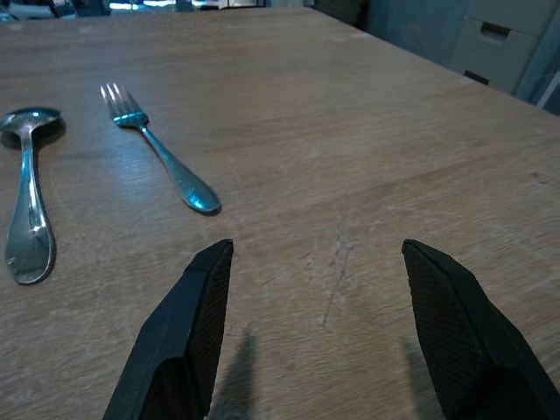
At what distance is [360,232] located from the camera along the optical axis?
0.596 ft

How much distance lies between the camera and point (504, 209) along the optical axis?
0.20 metres

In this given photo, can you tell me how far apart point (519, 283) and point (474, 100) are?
228 millimetres

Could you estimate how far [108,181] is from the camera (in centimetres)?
20.8

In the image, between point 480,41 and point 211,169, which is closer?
point 211,169

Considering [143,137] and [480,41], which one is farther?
[480,41]

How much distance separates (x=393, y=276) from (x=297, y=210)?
0.199 ft

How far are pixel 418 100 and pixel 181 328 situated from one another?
318mm

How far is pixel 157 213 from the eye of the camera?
186 mm

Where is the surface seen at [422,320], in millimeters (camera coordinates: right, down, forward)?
(39, 32, 98)

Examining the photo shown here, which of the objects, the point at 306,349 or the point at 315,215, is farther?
the point at 315,215

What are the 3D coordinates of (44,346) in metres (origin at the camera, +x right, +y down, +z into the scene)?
(-0.085, 0.051, 0.126)

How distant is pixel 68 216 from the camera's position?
0.594 ft

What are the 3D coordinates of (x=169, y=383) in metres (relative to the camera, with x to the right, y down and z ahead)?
(-0.021, 0.033, 0.065)

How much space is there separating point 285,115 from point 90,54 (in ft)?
0.86

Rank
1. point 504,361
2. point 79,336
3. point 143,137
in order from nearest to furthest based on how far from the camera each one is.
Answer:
1. point 504,361
2. point 79,336
3. point 143,137

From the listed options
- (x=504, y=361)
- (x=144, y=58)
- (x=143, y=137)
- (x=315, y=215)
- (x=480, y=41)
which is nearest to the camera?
(x=504, y=361)

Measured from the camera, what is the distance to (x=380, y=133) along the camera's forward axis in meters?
0.27

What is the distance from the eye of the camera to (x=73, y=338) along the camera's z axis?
12.9 cm

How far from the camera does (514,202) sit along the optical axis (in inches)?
8.04

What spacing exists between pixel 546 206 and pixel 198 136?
0.735 ft

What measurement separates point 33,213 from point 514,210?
0.26 metres

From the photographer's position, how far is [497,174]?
227 mm
